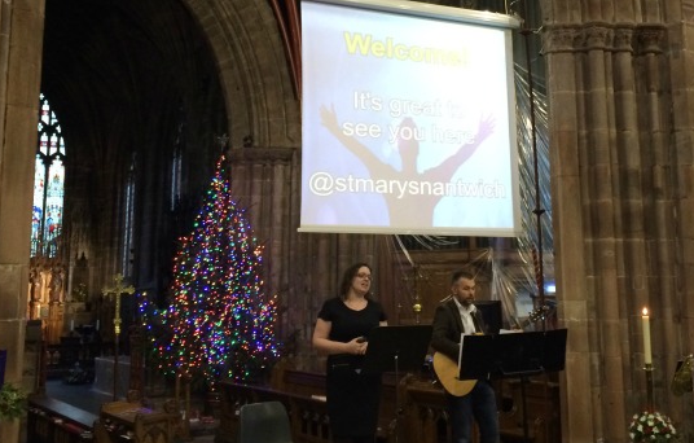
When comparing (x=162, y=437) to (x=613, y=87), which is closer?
(x=162, y=437)

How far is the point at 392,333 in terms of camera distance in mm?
3888

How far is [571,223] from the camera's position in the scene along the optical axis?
698 cm

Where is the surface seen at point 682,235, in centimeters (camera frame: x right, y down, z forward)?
(321, 13, 680)

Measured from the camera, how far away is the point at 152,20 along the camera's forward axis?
68.1ft

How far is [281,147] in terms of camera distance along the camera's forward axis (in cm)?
1409

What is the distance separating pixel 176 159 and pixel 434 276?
11994 mm

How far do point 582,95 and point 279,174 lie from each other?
25.3 feet

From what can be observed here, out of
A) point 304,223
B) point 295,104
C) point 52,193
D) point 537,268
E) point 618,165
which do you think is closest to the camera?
point 304,223

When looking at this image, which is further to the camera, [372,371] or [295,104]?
[295,104]

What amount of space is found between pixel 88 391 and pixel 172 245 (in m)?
5.76

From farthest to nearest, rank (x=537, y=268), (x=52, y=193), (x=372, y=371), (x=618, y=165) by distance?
(x=52, y=193)
(x=537, y=268)
(x=618, y=165)
(x=372, y=371)

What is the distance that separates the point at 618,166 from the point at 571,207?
0.66m

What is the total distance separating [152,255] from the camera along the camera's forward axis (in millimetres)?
23671

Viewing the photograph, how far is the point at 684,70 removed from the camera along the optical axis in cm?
706

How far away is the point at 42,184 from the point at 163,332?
16.9 metres

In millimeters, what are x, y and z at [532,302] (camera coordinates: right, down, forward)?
(3182, 1386, 12218)

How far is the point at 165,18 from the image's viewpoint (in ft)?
66.5

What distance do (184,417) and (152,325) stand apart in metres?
2.24

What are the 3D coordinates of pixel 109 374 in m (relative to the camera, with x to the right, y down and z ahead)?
(-5.37, 3.47, 16.25)

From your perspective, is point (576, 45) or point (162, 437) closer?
point (162, 437)

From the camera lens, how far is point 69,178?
27272mm

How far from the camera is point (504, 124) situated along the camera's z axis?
22.9 ft
